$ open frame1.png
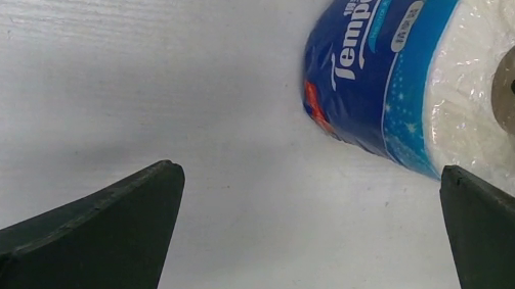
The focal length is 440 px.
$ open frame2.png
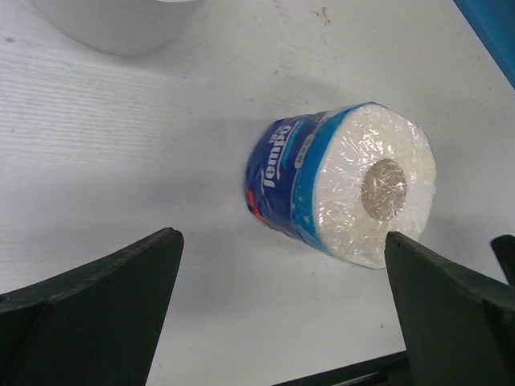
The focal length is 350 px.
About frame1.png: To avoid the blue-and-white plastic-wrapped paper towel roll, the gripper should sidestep left.
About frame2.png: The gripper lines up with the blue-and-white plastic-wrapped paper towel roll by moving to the right.
